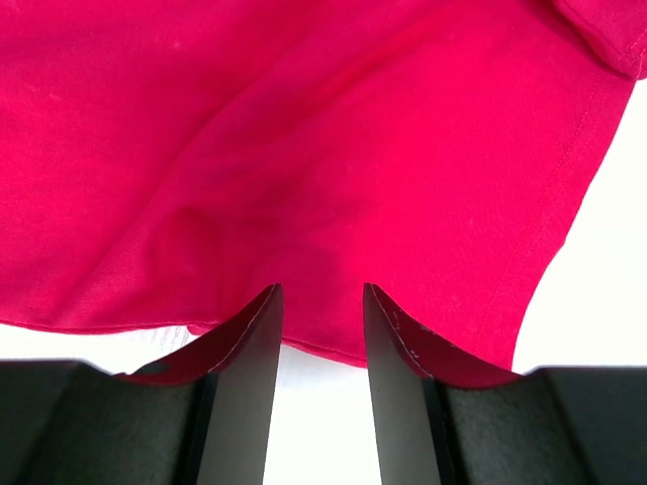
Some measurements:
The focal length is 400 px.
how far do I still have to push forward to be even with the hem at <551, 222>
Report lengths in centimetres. Close to 5.7 centimetres.
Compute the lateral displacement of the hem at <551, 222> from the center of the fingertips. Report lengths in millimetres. Just about 119 millimetres right.
